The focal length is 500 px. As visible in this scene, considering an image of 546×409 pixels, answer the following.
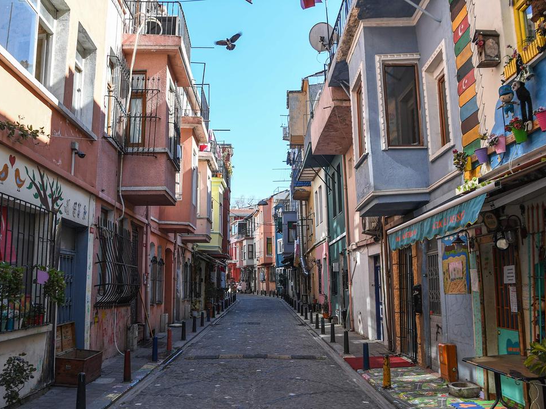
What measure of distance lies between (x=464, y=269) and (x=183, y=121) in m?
13.6

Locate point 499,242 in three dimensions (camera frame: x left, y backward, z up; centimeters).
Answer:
(-305, -692, -51)

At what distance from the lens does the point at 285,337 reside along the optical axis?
53.7ft

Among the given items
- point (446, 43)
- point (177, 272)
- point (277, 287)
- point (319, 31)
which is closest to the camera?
point (446, 43)

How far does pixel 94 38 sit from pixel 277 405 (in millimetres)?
8035

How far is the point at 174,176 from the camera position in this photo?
13.5 meters

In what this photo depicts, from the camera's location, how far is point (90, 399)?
7664 mm

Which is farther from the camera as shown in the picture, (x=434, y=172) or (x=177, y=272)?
(x=177, y=272)

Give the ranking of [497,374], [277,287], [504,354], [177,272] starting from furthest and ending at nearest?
[277,287], [177,272], [504,354], [497,374]

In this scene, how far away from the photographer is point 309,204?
32183 mm

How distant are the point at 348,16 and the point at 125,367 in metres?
8.30

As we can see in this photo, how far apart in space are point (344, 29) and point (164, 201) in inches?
237

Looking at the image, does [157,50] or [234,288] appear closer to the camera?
[157,50]

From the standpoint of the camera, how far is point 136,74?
12.9m

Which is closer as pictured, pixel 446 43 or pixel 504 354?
pixel 504 354

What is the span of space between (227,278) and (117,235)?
170 feet

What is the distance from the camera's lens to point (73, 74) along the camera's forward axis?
9.55m

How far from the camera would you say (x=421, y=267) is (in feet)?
36.4

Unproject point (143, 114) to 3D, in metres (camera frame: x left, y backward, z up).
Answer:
(3.28, -12.70, 2.28)

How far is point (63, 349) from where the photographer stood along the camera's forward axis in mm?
9171

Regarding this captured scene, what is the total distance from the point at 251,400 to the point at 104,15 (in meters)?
8.63

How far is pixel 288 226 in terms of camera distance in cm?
4021

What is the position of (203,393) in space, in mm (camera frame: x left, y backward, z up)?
(1152, -8366, -3146)
